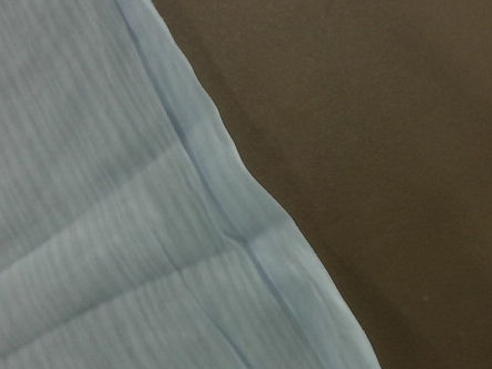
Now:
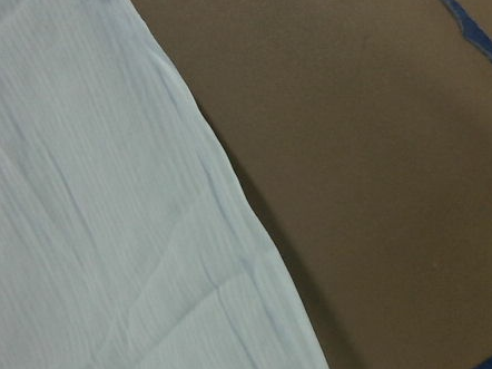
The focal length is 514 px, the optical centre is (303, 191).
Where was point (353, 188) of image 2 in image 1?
[309, 172]
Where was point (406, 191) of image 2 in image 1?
[389, 181]
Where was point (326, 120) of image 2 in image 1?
[277, 69]
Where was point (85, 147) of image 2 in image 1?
out of view
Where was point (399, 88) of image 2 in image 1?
[387, 31]
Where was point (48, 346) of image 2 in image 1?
out of view
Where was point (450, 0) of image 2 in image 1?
out of view
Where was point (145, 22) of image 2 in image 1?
out of view
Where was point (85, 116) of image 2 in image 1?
out of view
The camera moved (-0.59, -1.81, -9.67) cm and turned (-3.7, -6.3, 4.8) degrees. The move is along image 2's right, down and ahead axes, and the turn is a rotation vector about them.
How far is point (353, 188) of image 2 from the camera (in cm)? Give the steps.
Same point in image 1: (309, 172)
Lens distortion: small
Without the rotation = (309, 172) rotated by (3.7, 6.3, -4.8) degrees = (363, 136)
Parallax in y = 136 − 188 = -52 px
Pixels from centre = 136 − 191 = -55 px
Depth = (focal length × move down − pixels from centre × move ahead) ÷ parallax = (514 × (-1.81) − (-55) × (-9.67)) ÷ (-52) = (-930.34 − 531.85) ÷ (-52) = -1462.19 ÷ (-52) = 28.1 cm
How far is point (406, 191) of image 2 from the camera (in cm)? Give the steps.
Same point in image 1: (389, 181)
Lens distortion: small
Without the rotation = (389, 181) rotated by (3.7, 6.3, -4.8) degrees = (446, 137)
Parallax in y = 137 − 191 = -54 px
Pixels from centre = 137 − 191 = -54 px
Depth = (focal length × move down − pixels from centre × move ahead) ÷ parallax = (514 × (-1.81) − (-54) × (-9.67)) ÷ (-54) = (-930.34 − 522.18) ÷ (-54) = -1452.52 ÷ (-54) = 26.9 cm
